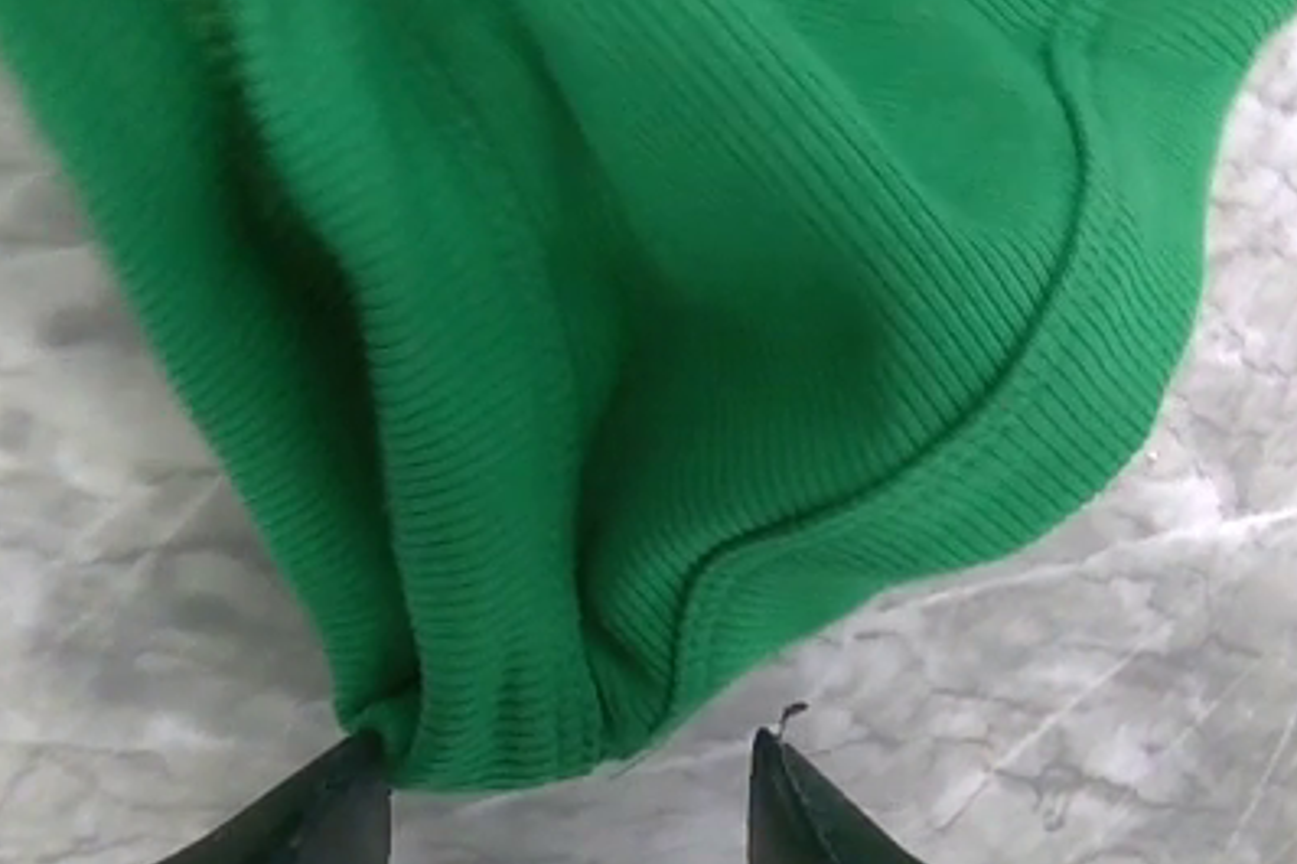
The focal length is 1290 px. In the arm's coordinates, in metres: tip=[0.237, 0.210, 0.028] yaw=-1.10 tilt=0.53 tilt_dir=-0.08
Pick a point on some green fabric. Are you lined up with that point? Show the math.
Green fabric: at (653, 246)
Spot straight below the gripper: (553, 752)
Gap right in the image ≈ 0.012 m
Gap up in the image ≈ 0.059 m
Image right, in the arm's axes = (cos(yaw), sin(yaw)) = (cos(-1.10), sin(-1.10)) = (0.454, -0.891)
Image up, in the arm's axes = (-sin(yaw), cos(yaw)) = (0.891, 0.454)
Move = gap right · image right + gap up · image up = 0.012 · (0.454, -0.891) + 0.059 · (0.891, 0.454) = (0.058, 0.016) m
Goal = tip + move = (0.237, 0.210) + (0.058, 0.016) = (0.295, 0.226) m
Length of the move = √(0.058² + 0.016²) = 0.060 m
Lined up (within 0.02 m)? 0.060 ≥ 0.02, so no
